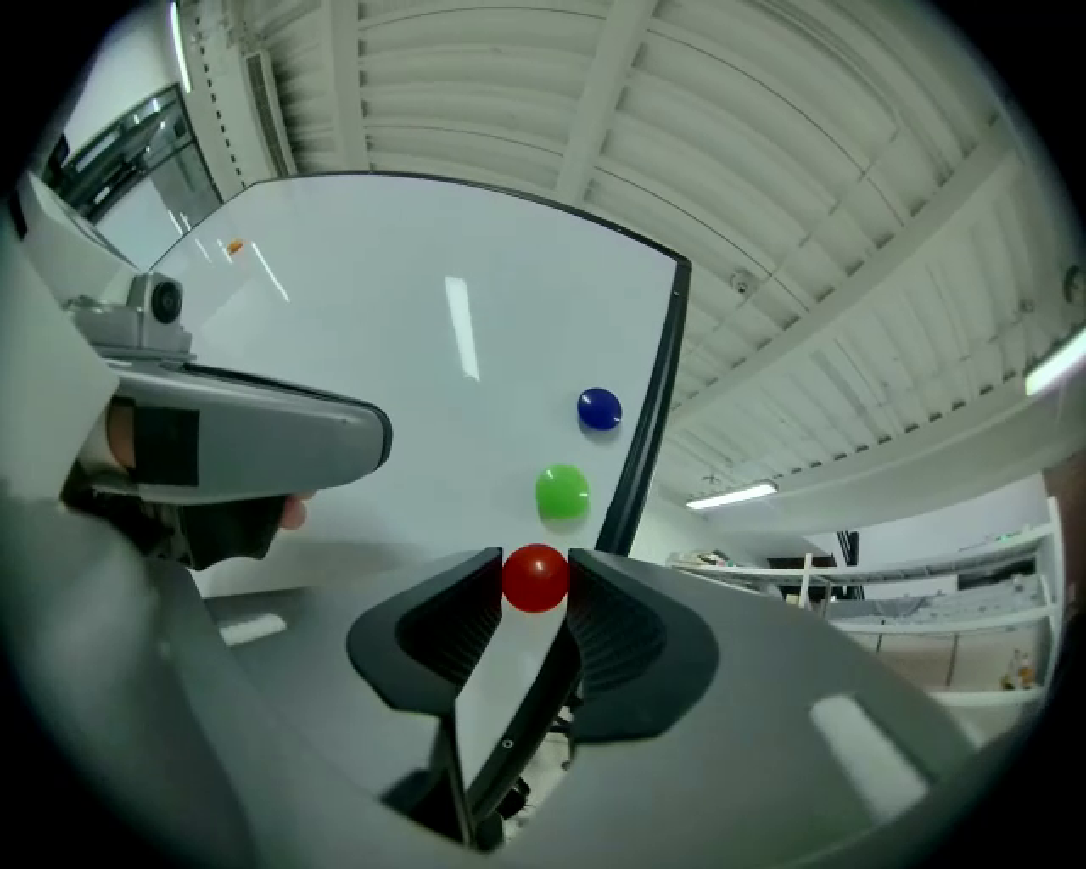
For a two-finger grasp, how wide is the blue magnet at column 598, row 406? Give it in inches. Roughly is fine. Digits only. 1
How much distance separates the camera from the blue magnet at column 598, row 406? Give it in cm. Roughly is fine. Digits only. 16
